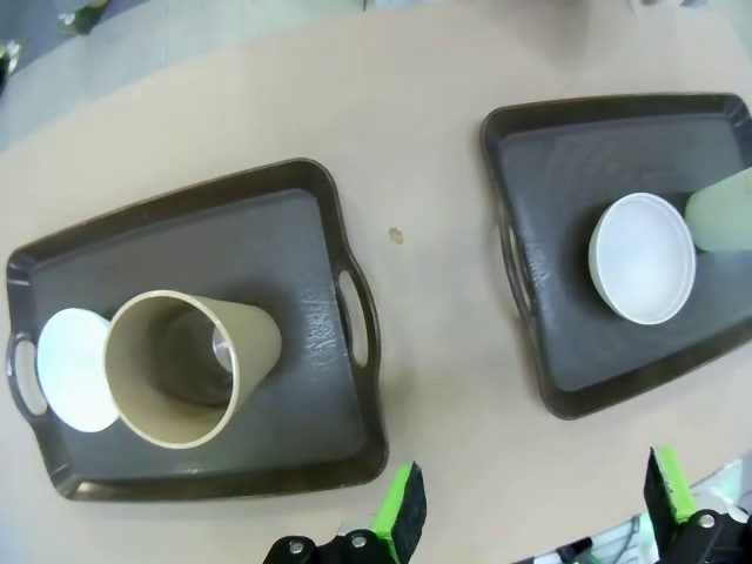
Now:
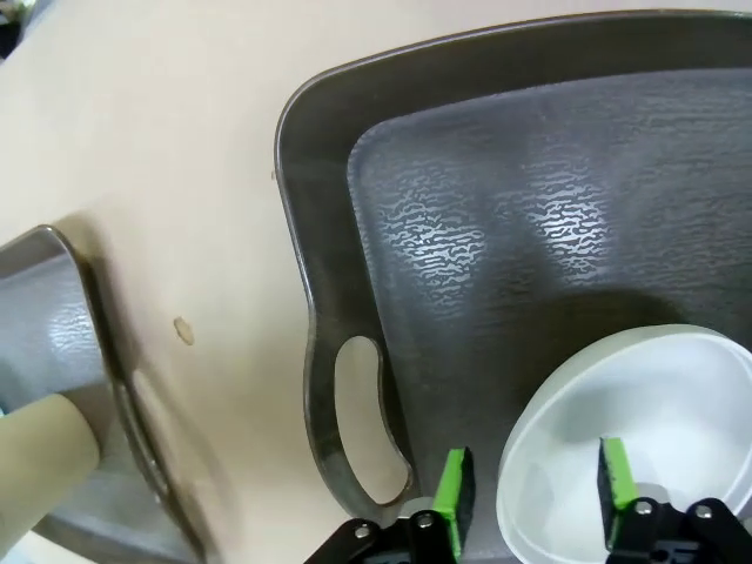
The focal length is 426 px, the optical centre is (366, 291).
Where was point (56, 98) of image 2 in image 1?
[267, 100]
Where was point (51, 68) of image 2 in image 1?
[262, 86]
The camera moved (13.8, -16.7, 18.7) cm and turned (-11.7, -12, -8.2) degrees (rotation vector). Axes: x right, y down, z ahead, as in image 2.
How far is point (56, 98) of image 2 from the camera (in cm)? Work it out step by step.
Same point in image 1: (267, 100)
Lens distortion: too large to triangulate
Estimated depth ≈ 12.9 cm
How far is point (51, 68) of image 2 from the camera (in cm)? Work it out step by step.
Same point in image 1: (262, 86)
Lens distortion: too large to triangulate
Estimated depth ≈ 12.4 cm
